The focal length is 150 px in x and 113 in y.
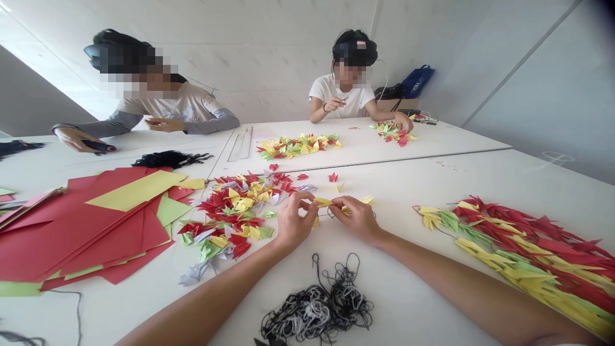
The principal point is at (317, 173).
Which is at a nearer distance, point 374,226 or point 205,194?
point 374,226

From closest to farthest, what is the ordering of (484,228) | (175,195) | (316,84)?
(484,228)
(175,195)
(316,84)

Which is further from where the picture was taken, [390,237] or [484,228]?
[484,228]

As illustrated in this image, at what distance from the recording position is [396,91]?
1.686 metres

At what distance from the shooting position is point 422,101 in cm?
170.6

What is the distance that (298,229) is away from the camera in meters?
0.269

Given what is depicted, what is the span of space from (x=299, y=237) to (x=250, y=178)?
0.968 feet

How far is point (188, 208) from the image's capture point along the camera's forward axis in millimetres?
396

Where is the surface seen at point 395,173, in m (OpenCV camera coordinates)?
(0.265, 0.001, 0.519)

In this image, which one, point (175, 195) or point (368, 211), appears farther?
point (175, 195)

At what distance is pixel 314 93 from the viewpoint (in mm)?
862

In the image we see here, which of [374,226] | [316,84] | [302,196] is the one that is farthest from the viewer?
[316,84]

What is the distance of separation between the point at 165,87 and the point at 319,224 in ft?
3.341

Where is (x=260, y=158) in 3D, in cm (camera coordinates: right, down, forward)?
(-21.0, -7.5, 56.6)

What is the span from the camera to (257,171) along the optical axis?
491 mm

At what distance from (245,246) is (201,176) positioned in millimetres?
347

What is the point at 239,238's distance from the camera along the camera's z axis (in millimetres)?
313

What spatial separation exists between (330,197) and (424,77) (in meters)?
1.991

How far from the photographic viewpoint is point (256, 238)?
1.040 feet

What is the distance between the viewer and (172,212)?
0.380 meters

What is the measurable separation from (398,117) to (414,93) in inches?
53.17

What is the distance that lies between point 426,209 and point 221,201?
1.702 feet

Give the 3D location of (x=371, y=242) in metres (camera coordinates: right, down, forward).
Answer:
(0.101, 0.172, 0.284)
